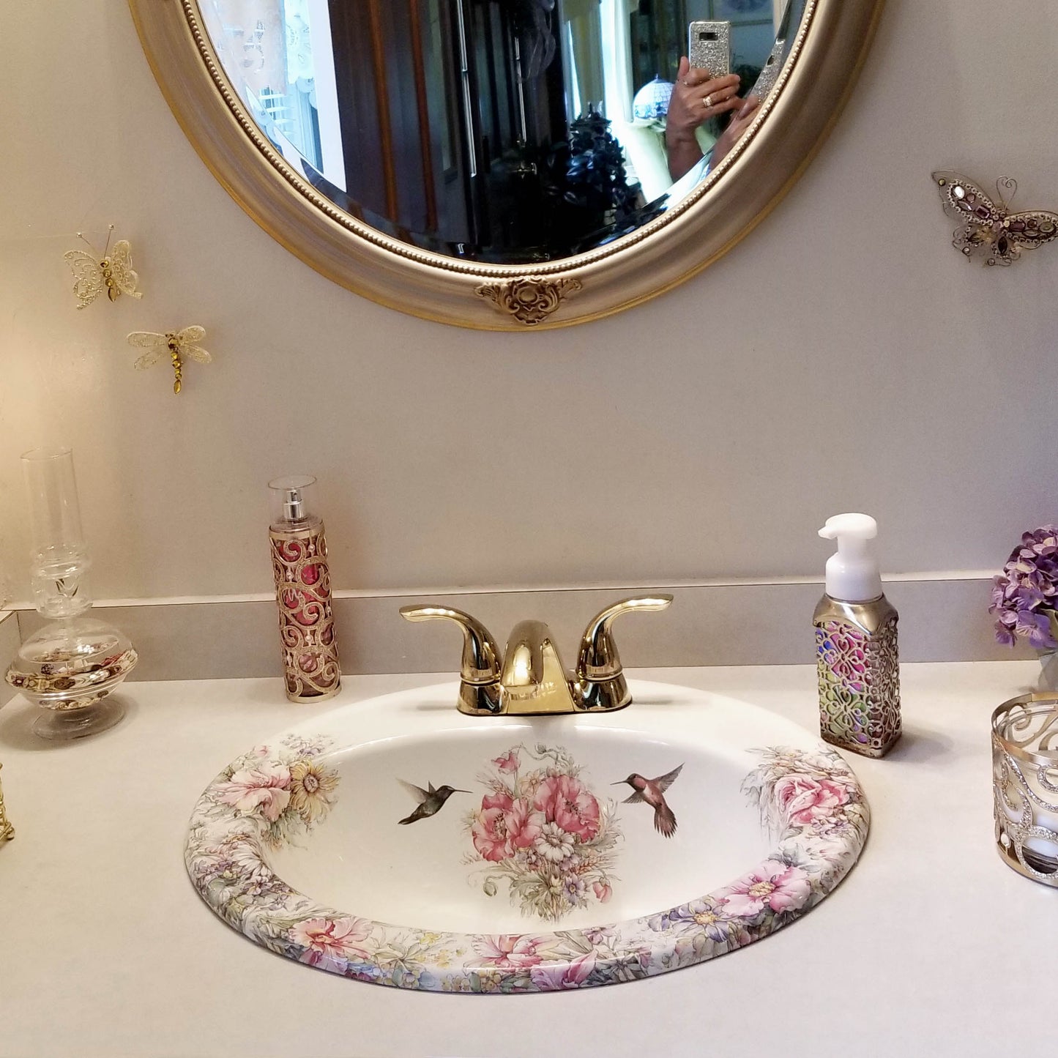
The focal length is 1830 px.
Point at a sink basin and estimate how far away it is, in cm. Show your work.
Location: (525, 840)
Edge pixels: (187, 856), (863, 824)
Size in the image = √((863 − 187)² + (856 − 824)²) = 677 px
Actual size ≈ 51.9 cm
Depth = focal length × actual size / size in the image = 1830 × 51.9 / 677 = 140.3 cm
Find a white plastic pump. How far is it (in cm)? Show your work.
Location: (851, 559)
Edge pixels: (848, 514), (855, 601)
Size in the image = √((855 − 848)² + (601 − 514)²) = 87 px
Actual size ≈ 6.5 cm
Depth = focal length × actual size / size in the image = 1830 × 6.5 / 87 = 136.7 cm
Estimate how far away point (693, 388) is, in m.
1.535
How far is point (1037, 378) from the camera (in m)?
1.493
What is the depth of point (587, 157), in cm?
147.3
